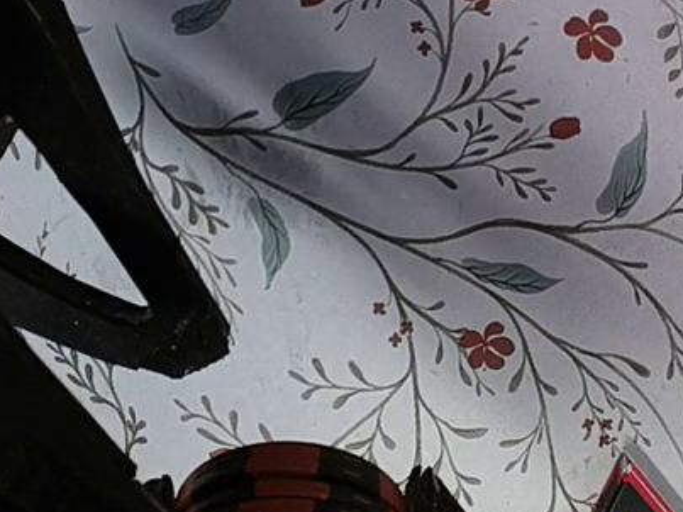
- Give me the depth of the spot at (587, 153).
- 154mm
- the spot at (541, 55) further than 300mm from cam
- nope
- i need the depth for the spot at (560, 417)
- 165mm
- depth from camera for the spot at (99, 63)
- 171mm
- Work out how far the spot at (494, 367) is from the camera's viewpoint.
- 166mm
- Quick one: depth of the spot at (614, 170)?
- 154mm
